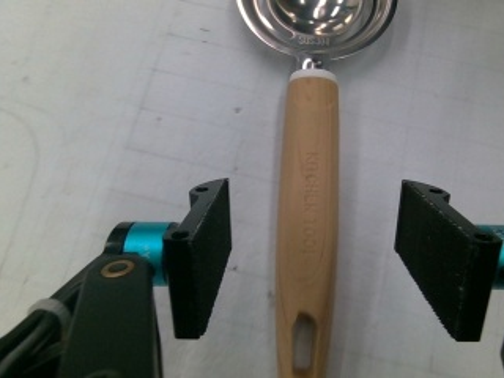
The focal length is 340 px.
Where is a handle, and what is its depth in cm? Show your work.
Location: (307, 178)
Opposite edges: (277, 222), (337, 225)
Span in pixels = √((337 - 277)² + (225 - 222)²) = 60 px
Actual span ≈ 2.3 cm
Depth = focal length · actual span / span in pixels = 340 · 2.3 / 60 = 13.0 cm
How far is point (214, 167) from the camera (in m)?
0.150
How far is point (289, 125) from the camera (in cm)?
13.7
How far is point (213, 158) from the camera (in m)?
0.151
